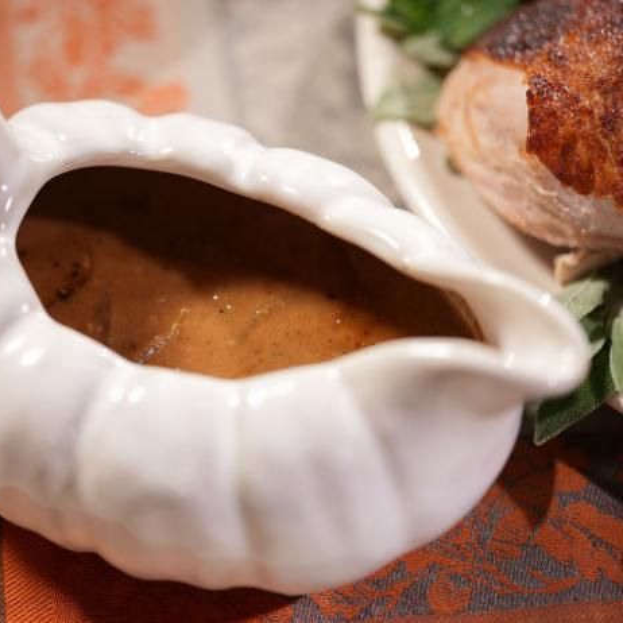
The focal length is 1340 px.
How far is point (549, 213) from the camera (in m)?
0.429
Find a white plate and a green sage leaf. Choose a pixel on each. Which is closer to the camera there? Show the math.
White plate: pixel (440, 182), depth ≈ 45.3 cm
Green sage leaf: pixel (575, 401), depth ≈ 38.1 cm
Comparison: 38.1 < 45.3
Closer to the camera: green sage leaf
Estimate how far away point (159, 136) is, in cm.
33.9
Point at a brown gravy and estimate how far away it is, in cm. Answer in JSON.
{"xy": [212, 277], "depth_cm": 36.3}
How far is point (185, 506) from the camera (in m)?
0.299
